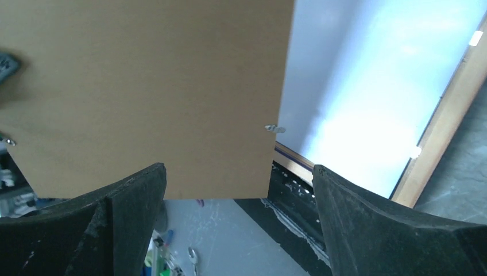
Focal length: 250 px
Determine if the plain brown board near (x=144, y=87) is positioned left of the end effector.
Yep.
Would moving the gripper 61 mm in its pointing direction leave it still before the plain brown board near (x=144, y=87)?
Yep.
